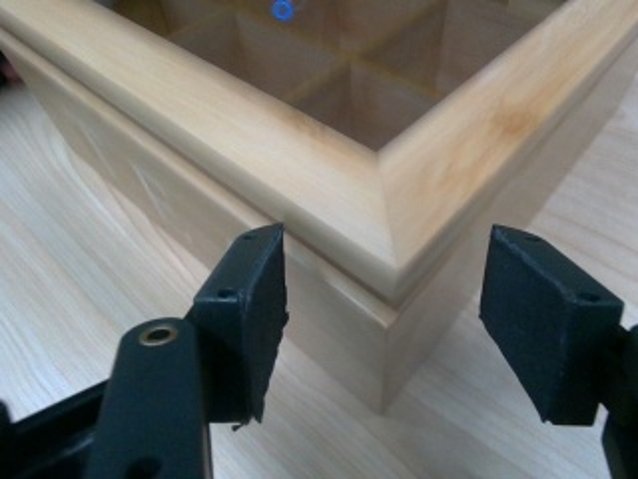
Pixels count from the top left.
is pixel (473,384) nearer to camera compared to pixel (571,226)
Answer: yep
How much distance separates the camera from pixel (150,122), in inches? Tell me briefly.
Answer: Pixel (150,122) is at a depth of 5.3 inches.
Report the depth value at pixel (14,180). (Unit: inches) Tell me briefly.
Answer: By my estimate, pixel (14,180) is 10.0 inches from the camera.
What distance separates pixel (120,156) from the camera, in inches? Tell me briefly.
Answer: Pixel (120,156) sits 7.3 inches from the camera.
How much farther from the camera is pixel (567,176) than pixel (403,258), in inches? Use a full sentence.
Answer: The difference in camera distance, pixel (567,176) minus pixel (403,258), is 5.3 inches.
